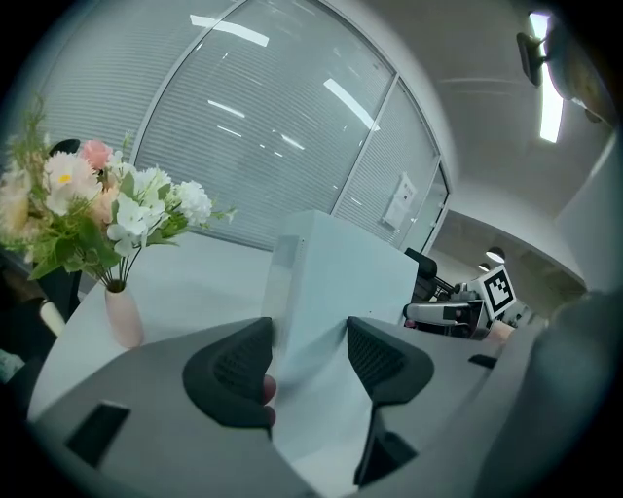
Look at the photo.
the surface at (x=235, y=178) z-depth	25.6 inches.
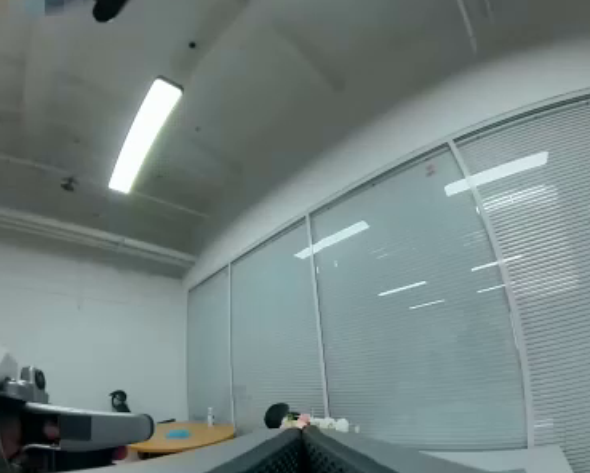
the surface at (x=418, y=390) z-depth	40.3 inches.
